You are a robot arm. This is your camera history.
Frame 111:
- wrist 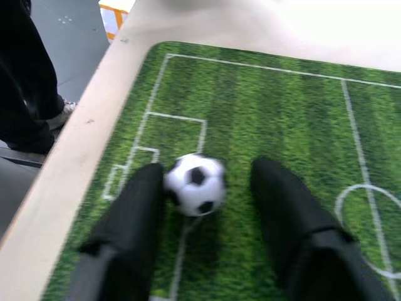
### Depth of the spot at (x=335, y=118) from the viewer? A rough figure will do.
5 inches

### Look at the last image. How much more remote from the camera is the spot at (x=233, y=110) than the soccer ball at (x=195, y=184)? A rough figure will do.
2 inches

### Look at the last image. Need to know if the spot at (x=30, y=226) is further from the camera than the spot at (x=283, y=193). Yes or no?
yes

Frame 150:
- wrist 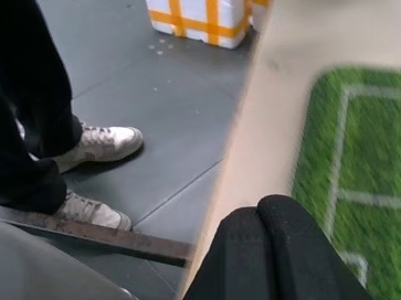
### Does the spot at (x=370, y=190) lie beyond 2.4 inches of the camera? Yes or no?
yes

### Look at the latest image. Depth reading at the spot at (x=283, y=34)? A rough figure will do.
8 inches

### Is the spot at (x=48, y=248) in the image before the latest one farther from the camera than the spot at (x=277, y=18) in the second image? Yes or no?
no

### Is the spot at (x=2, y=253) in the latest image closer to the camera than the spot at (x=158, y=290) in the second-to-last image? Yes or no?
no

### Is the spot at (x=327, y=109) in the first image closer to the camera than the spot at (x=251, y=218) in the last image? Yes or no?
no

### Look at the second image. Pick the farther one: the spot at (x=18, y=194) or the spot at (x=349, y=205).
the spot at (x=18, y=194)

